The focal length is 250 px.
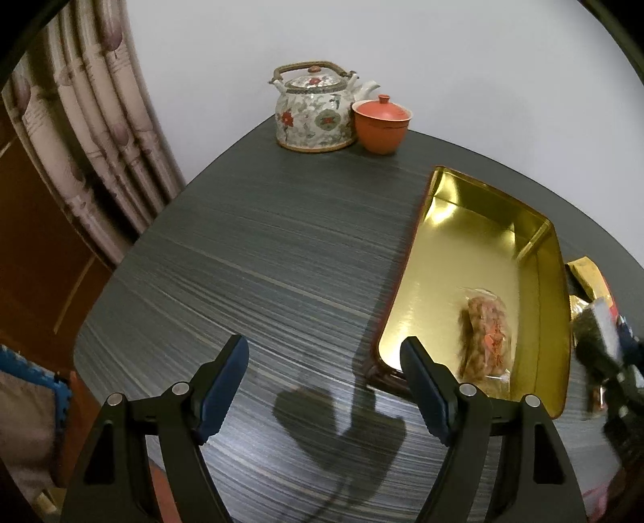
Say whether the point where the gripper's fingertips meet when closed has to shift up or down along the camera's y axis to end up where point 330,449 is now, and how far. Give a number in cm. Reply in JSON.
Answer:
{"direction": "down", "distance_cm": 9.5}

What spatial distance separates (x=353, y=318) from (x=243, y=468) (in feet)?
0.507

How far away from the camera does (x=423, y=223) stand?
0.848ft

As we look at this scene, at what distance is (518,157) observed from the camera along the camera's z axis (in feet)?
1.066

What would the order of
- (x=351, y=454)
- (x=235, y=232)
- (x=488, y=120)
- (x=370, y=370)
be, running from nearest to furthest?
(x=351, y=454) → (x=370, y=370) → (x=235, y=232) → (x=488, y=120)

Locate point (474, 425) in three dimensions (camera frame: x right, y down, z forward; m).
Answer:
(0.043, 0.043, 0.050)

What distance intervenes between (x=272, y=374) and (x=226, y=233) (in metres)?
0.162

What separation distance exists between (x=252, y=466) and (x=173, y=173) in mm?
960

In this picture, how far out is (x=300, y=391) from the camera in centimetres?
17.3

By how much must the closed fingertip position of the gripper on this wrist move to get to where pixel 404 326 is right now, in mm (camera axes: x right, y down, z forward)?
(69, 11, 67)

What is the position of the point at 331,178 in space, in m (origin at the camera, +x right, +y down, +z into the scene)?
(0.013, -0.124, 0.310)

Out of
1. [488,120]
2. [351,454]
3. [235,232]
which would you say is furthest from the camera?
[488,120]

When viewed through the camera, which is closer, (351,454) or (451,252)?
(351,454)

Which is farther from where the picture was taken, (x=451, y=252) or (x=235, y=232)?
(x=235, y=232)

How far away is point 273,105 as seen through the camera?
1.517 ft

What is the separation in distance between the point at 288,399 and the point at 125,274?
24.2cm

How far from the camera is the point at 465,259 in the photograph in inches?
9.18

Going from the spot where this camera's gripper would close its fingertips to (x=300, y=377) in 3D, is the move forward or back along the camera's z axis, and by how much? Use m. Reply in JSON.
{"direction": "forward", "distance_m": 0.048}

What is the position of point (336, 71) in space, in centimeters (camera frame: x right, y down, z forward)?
(2.5, -33.6, 31.3)

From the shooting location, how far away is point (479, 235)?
25.1 cm

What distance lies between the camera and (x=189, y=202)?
295 mm

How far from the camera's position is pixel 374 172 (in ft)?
1.043

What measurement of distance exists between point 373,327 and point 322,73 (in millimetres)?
364

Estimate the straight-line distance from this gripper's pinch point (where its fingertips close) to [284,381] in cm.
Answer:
7.4

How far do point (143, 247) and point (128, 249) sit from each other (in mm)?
655

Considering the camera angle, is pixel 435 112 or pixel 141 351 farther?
pixel 435 112

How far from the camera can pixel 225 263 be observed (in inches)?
9.40
